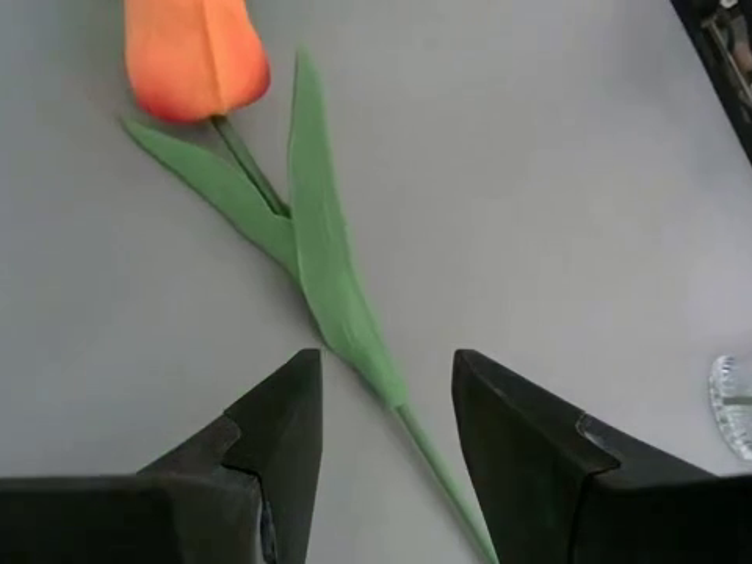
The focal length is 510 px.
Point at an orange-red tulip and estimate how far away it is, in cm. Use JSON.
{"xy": [199, 71], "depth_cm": 12.1}
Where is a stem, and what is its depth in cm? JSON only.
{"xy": [422, 441], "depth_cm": 16.8}
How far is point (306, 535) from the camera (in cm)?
8.7
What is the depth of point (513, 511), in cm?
7.8
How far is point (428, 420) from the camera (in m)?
0.173
